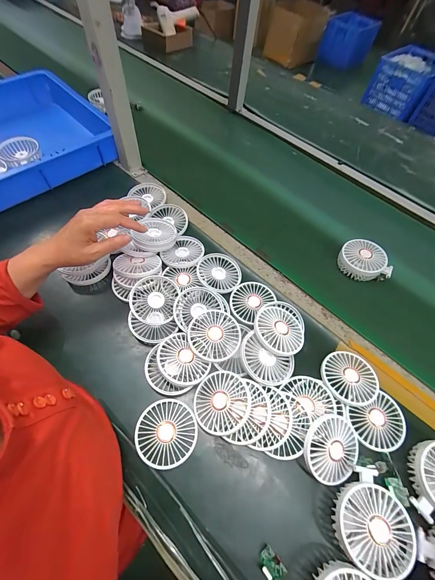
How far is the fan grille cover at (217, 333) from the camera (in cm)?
44.3
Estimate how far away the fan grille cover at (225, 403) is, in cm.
39.4
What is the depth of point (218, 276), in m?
0.52
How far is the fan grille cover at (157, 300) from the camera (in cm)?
47.6
